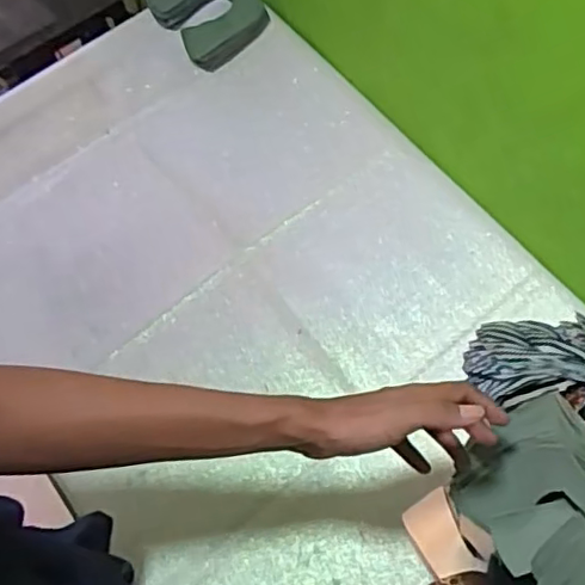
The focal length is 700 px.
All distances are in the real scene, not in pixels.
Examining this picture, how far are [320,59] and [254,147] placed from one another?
0.164 metres

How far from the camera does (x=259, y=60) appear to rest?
100.6 cm

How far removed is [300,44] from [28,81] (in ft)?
1.258

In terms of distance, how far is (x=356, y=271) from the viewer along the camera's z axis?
0.867 meters

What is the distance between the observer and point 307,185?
3.017 ft

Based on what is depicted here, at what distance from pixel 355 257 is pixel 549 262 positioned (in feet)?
0.781

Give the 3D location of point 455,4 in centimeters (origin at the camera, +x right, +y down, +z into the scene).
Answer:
(16.8, -29.7, 70.5)

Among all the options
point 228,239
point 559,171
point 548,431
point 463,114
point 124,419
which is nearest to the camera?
point 124,419

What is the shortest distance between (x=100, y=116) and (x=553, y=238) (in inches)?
24.73

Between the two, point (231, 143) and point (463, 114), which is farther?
point (231, 143)

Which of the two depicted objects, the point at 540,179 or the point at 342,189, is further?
the point at 342,189

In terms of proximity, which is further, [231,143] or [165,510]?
[231,143]

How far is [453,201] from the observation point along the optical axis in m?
0.885

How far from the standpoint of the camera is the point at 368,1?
2.732ft

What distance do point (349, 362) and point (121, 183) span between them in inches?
15.19

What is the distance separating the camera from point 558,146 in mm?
691

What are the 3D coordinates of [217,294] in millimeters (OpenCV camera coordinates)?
(-92, 2, 873)

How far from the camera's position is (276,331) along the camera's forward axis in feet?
2.761

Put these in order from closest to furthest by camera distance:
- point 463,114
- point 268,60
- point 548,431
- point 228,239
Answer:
point 548,431 < point 463,114 < point 228,239 < point 268,60

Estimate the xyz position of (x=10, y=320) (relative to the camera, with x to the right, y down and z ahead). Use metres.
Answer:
(-0.342, 0.034, 0.874)

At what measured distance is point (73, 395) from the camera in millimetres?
481

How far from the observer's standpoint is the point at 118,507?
775 millimetres

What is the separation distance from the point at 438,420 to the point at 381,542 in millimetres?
302
